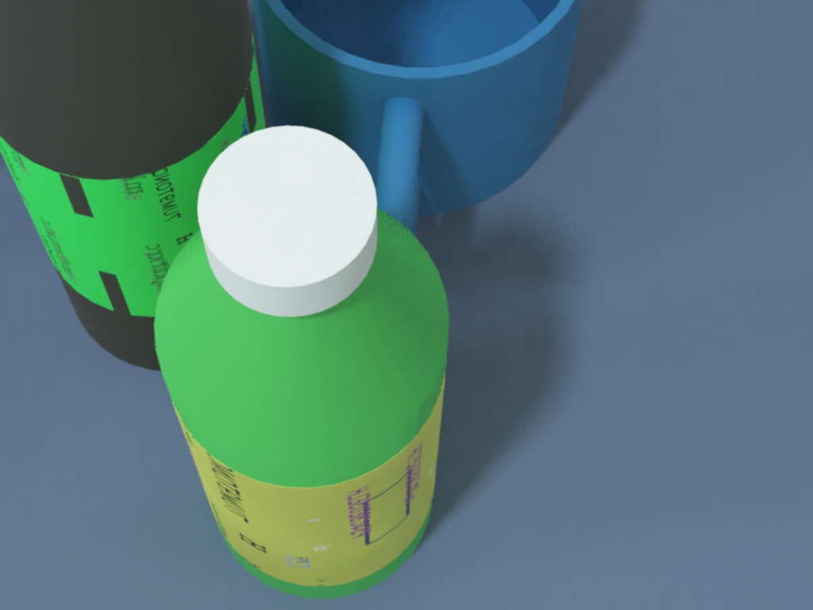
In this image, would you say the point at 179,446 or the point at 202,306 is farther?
the point at 179,446

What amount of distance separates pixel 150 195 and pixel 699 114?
0.634 feet

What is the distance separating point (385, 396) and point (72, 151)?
82mm

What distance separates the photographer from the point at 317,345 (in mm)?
291

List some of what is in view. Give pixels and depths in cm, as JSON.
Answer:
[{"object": "bottle", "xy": [306, 364], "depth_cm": 29.3}]

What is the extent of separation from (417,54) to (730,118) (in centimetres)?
9.4

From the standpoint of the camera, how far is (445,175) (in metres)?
0.442

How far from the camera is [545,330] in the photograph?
45.0 cm

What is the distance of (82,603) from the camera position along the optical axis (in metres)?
0.420

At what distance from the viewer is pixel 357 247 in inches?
10.66

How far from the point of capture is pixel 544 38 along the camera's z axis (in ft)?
1.310

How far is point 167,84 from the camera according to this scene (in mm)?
316

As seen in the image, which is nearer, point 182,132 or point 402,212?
point 182,132

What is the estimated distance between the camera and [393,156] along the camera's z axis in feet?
1.295

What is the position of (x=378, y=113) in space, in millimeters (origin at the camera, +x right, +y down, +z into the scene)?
(-7, -48, 411)

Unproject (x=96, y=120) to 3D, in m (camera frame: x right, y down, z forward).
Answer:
(-0.060, -0.036, 0.316)

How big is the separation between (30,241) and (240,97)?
0.137 metres

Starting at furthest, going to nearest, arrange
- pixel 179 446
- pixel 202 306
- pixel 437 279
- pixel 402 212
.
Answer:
pixel 179 446 > pixel 402 212 > pixel 437 279 > pixel 202 306
